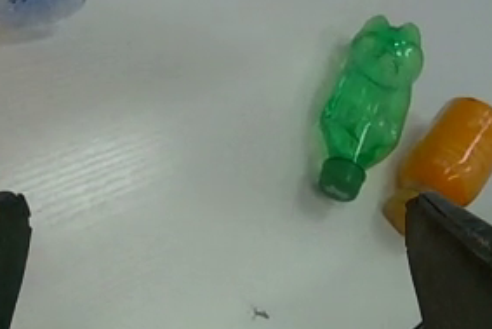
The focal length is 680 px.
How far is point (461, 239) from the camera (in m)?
0.108
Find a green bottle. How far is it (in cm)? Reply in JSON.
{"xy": [369, 105], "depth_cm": 50.2}
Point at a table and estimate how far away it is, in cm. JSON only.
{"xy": [117, 213], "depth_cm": 40.6}
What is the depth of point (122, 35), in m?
0.453
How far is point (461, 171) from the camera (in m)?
0.516
